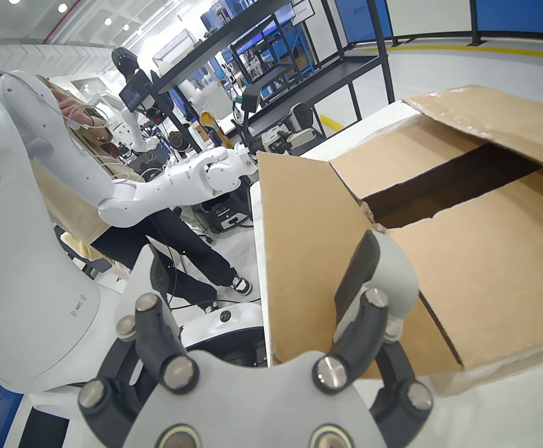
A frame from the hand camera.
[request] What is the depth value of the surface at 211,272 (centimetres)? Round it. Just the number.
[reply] 115
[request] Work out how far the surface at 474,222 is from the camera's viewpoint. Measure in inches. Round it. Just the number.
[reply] 6
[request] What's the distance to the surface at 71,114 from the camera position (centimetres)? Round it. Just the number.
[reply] 59
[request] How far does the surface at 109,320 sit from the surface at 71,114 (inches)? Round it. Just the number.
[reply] 26
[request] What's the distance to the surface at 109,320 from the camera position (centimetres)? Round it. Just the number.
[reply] 38
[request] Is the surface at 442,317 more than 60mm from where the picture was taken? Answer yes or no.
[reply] Yes.
